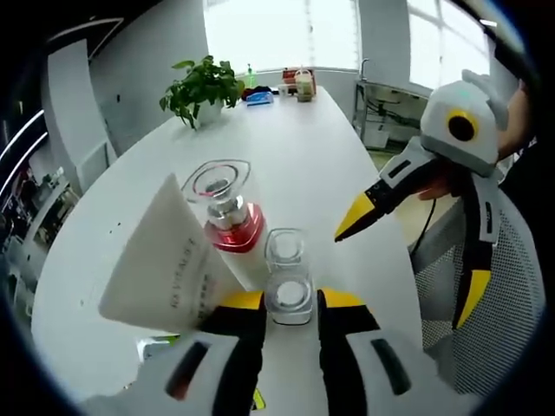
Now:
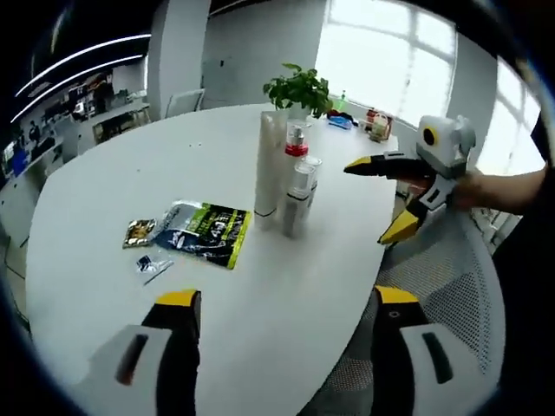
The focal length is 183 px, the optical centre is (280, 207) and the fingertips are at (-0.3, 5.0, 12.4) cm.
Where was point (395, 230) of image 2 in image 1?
[473, 302]
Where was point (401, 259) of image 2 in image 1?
[436, 255]
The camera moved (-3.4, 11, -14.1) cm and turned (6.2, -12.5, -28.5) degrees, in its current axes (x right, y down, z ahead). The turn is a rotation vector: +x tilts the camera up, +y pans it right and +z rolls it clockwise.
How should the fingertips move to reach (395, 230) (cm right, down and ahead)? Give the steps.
Match in image 1: (473, 302)
Lens distortion: too large to triangulate
Estimated depth ≈ 16.2 cm
Right of the camera ≈ 11.9 cm
Down from the camera ≈ 2.3 cm
From the fingertips = (right, down, depth) − fingertips = (11.9, 2.3, 16.2) − (-0.3, 5.0, 12.4) = (12.2, -2.7, 3.8) cm
If I closed now, would that point be between the fingertips? no
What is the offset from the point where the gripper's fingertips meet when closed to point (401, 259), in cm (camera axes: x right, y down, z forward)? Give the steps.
Match in image 1: (436, 255)
Lens distortion: too large to triangulate
Estimated depth ≈ 26.4 cm
Right of the camera ≈ 21.5 cm
Down from the camera ≈ 9.2 cm
From the fingertips = (right, down, depth) − fingertips = (21.5, 9.2, 26.4) − (-0.3, 5.0, 12.4) = (21.8, 4.2, 14.0) cm
If I closed now, would that point be between the fingertips? no
